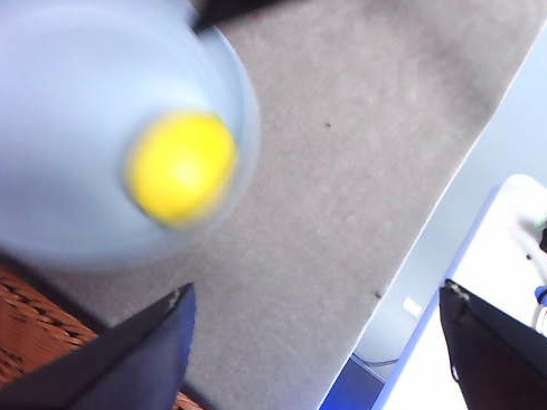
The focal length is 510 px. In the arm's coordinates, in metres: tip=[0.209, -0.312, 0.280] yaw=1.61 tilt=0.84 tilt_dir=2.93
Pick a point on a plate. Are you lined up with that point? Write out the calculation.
Plate: at (31, 129)
Where the gripper would land, going straight down: (222, 391)
Offset right in the image ≈ -0.130 m
Offset up in the image ≈ 0.133 m
Image right, in the arm's axes = (cos(yaw), sin(yaw)) = (cos(1.61), sin(1.61)) = (-0.039, 0.999)
Image up, in the arm's axes = (-sin(yaw), cos(yaw)) = (-0.999, -0.039)
Move = offset right × image right + offset up × image up = -0.130 × (-0.039, 0.999) + 0.133 × (-0.999, -0.039) = (-0.128, -0.135) m
Goal = tip + move = (0.209, -0.312) + (-0.128, -0.135) = (0.081, -0.447) m
Length of the move = √((-0.128)² + (-0.135)²) = 0.186 m
Lined up (within 0.02 m)? 0.186 ≥ 0.02, so no
